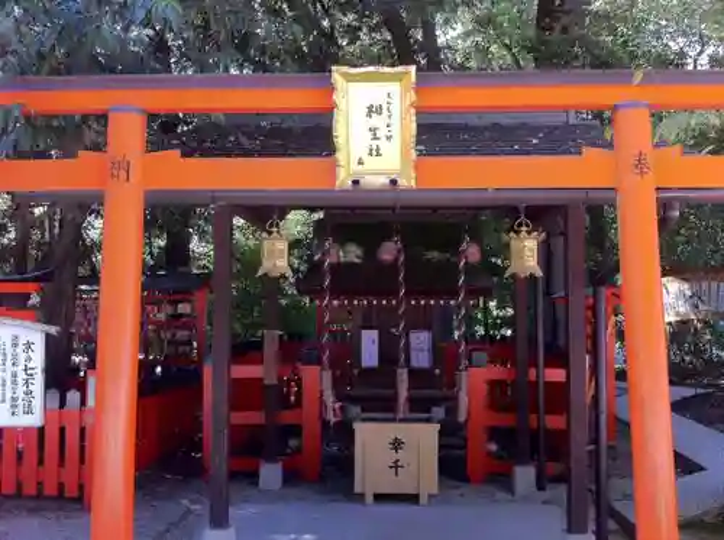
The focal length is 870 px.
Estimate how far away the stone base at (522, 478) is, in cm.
945.3
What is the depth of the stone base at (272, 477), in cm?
955.5
